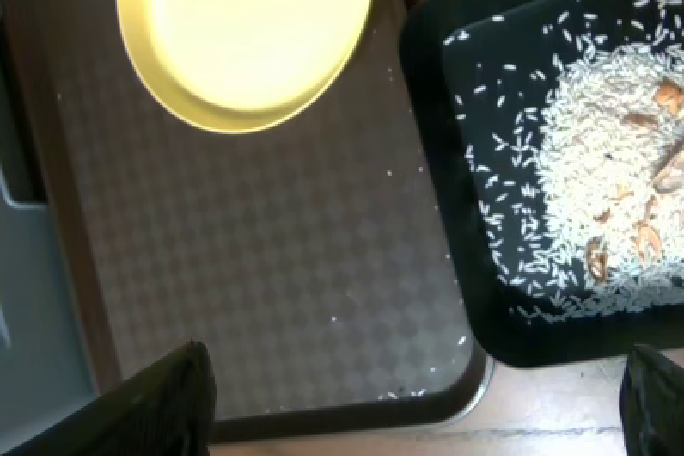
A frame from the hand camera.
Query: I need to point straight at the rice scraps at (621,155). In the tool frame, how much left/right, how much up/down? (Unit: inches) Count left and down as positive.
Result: [-4.1, 1.1]
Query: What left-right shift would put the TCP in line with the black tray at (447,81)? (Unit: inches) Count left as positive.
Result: -0.7
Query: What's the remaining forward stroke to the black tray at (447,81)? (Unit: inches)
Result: 9.3
